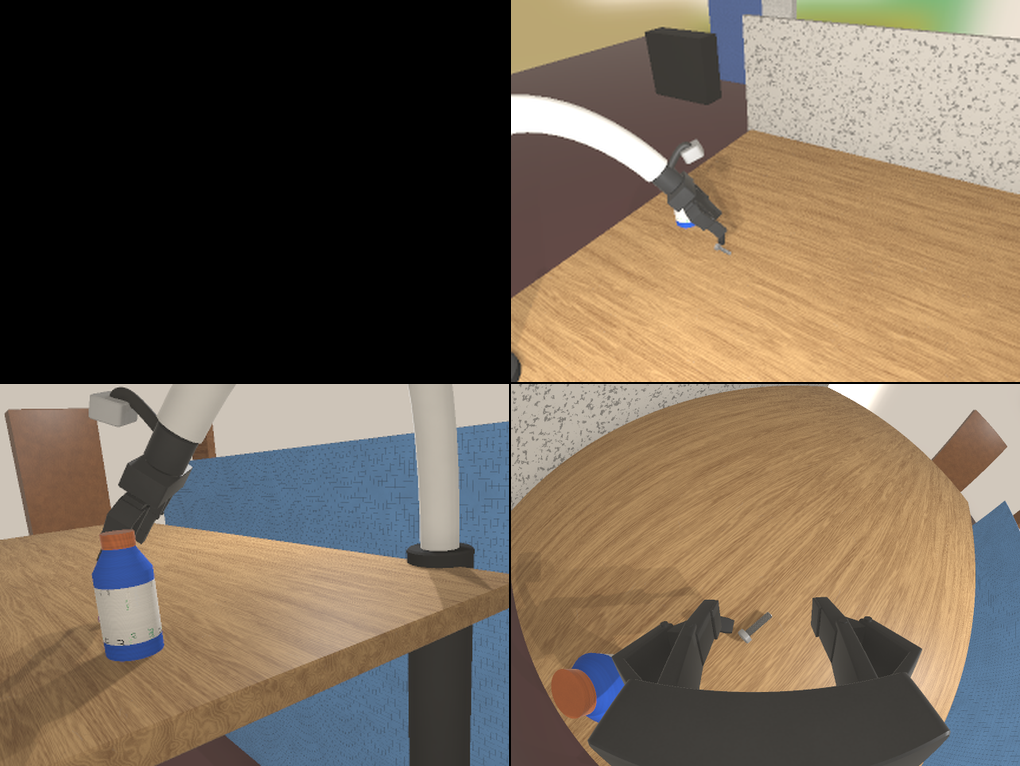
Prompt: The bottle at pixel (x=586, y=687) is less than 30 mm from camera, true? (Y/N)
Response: N

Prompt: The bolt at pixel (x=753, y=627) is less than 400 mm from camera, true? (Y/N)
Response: Y

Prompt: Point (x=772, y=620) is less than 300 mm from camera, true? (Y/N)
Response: Y

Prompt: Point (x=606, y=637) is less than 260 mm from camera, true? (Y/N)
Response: Y

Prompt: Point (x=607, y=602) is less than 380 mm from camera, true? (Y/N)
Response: Y

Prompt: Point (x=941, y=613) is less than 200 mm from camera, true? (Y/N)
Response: N

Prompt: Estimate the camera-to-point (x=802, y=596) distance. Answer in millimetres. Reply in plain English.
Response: I'd estimate 234 mm.

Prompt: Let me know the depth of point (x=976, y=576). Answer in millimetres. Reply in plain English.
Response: Estimated at 467 mm.

